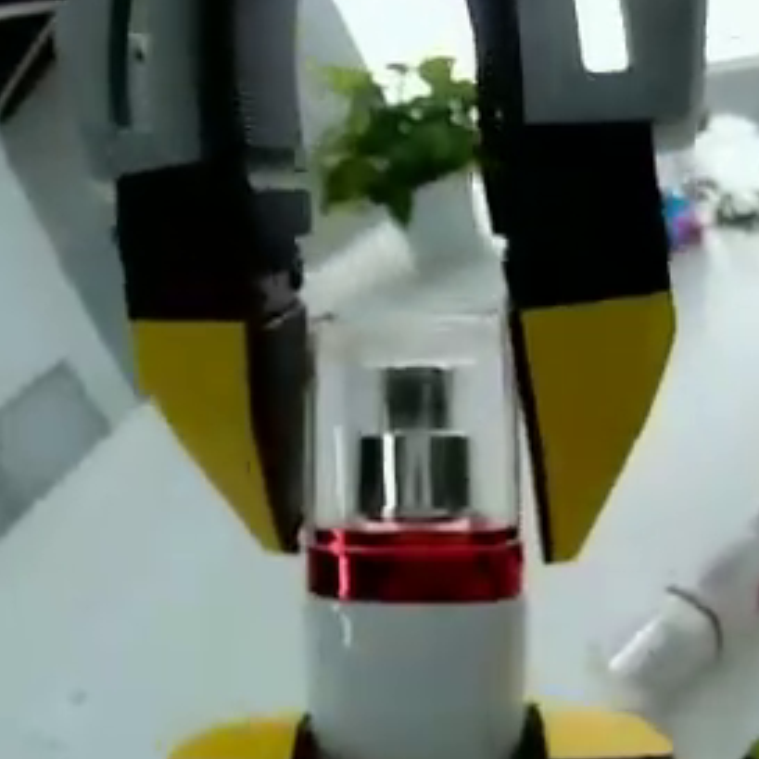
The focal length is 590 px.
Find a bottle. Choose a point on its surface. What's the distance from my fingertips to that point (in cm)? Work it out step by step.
Where the fingertips would meet: at (386, 685), depth ≈ 12.4 cm
Bottle: at (410, 543), depth ≈ 9.3 cm
Ahead = object depth - fingertip depth = 9.3 - 12.4 = -3.1 cm
Right of the fingertips ≈ 0.4 cm
Down from the fingertips ≈ -3.7 cm
Total distance = sqrt(ahead^2 + right^2 + down^2) = sqrt((-3.1)^2 + 0.4^2 + (-3.7)^2) = 4.8 cm
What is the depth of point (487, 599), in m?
0.092
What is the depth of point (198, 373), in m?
0.086
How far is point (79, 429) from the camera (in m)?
1.667
